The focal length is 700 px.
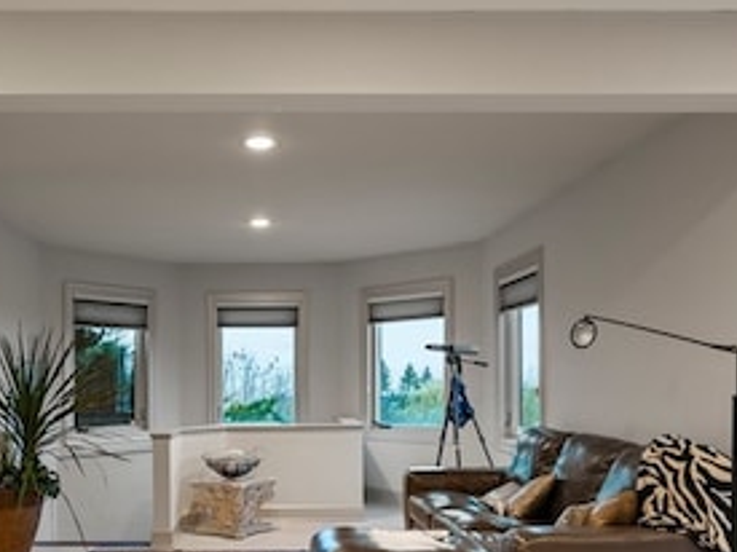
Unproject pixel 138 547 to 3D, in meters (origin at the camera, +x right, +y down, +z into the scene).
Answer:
(-1.67, 1.96, 4.64)

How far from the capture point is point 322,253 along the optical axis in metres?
6.91

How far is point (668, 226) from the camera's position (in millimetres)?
3860

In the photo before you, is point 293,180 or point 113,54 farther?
point 293,180

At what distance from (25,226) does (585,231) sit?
160 inches

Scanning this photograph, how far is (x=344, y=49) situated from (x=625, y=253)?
228cm

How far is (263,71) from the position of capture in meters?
2.60

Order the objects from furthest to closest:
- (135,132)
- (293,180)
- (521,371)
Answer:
(521,371), (293,180), (135,132)

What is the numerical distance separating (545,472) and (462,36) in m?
2.72

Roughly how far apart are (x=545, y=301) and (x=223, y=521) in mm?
2829

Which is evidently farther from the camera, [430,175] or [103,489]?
[103,489]

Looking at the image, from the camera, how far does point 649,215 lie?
159 inches

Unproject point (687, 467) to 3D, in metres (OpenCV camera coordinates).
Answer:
(1.27, 0.81, 3.02)

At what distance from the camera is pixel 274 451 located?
18.8ft

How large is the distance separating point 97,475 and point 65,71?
469cm

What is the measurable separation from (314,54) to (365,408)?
16.3 feet

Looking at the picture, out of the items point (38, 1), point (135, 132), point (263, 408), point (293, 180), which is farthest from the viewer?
point (263, 408)

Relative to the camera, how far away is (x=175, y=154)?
3929mm

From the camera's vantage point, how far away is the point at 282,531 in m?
5.25

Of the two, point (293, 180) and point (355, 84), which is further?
point (293, 180)

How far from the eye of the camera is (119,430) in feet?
20.8

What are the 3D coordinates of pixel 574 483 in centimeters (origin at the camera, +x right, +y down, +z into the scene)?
(108, 114, 388)

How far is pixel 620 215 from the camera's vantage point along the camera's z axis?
4.34 m
